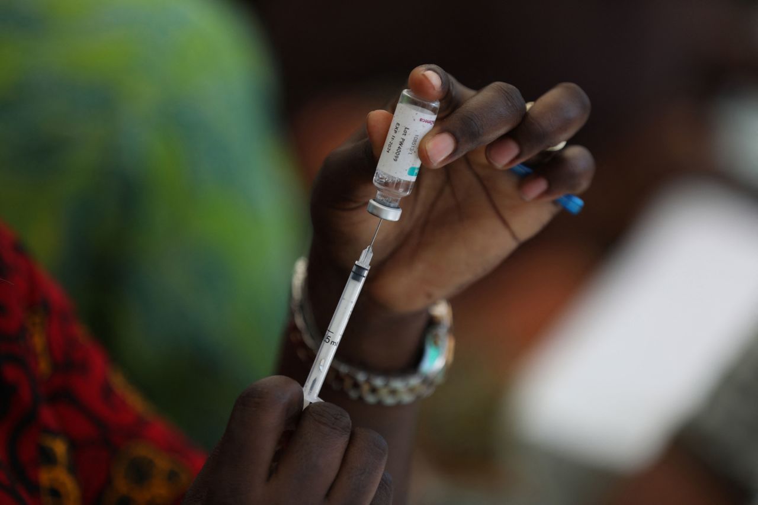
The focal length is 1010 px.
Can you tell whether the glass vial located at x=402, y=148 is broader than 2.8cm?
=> Nope.
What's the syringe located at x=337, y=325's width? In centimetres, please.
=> 0.6cm.
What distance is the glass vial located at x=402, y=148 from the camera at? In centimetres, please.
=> 37.8cm.
